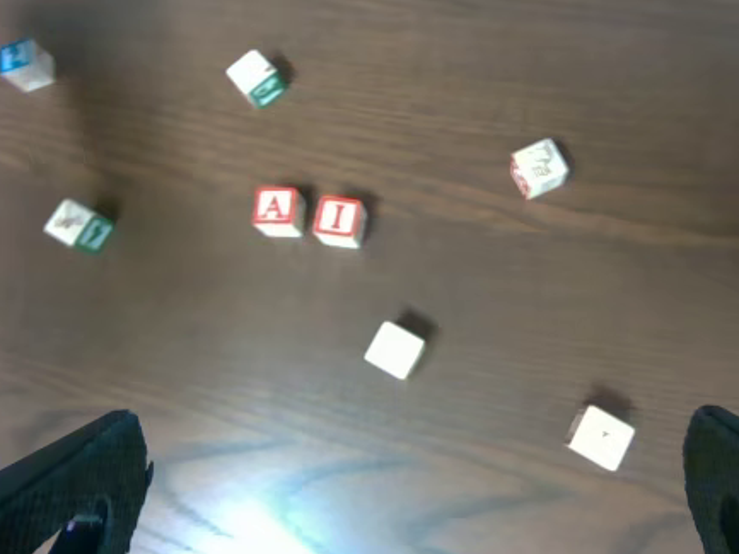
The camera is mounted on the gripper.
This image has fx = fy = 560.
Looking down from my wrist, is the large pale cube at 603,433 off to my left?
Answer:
nope
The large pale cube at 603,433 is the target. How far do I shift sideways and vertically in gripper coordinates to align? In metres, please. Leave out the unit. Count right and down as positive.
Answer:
0.125, 0.183
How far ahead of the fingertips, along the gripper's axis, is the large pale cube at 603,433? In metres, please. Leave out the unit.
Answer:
0.201
